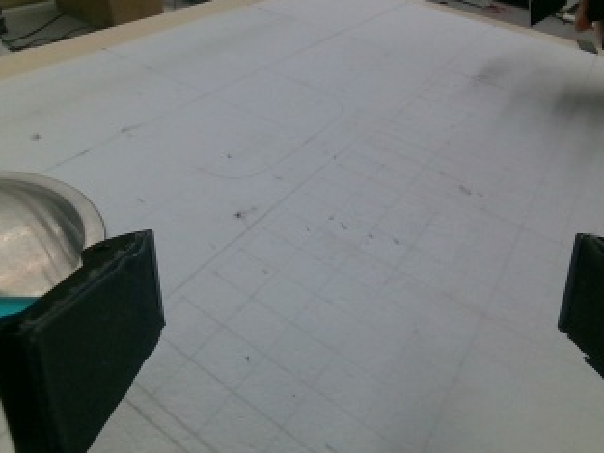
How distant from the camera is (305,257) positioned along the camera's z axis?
0.709ft

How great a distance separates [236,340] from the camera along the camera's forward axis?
17.8 centimetres

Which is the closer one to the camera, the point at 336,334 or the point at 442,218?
the point at 336,334

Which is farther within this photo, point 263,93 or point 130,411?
point 263,93

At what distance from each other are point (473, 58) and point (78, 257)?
0.434m

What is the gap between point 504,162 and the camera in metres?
0.299

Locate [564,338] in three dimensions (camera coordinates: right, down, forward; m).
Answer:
(0.122, 0.052, 0.189)

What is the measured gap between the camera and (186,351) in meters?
0.172

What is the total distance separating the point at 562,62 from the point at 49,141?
1.701 feet

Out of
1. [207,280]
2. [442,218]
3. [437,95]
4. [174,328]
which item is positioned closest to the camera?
[174,328]

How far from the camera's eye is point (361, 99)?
35.6 cm

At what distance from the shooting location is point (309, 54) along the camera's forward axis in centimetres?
41.9

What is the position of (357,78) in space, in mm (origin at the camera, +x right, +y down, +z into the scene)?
(53, -139, 389)

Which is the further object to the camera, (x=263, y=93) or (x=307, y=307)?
(x=263, y=93)

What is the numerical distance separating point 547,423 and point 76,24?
246.7 cm

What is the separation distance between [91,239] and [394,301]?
0.498 ft

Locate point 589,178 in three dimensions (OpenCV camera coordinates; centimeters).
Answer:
(20.9, -3.5, 29.4)

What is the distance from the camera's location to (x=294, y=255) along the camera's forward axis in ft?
0.710

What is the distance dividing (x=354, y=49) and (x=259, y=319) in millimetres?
350

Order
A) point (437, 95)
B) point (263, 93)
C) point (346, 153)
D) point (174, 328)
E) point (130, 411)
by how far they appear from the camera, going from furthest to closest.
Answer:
point (437, 95)
point (263, 93)
point (346, 153)
point (174, 328)
point (130, 411)

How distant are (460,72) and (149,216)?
0.345 m

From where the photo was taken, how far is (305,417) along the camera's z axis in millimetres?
156

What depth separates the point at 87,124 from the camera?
29.3 centimetres
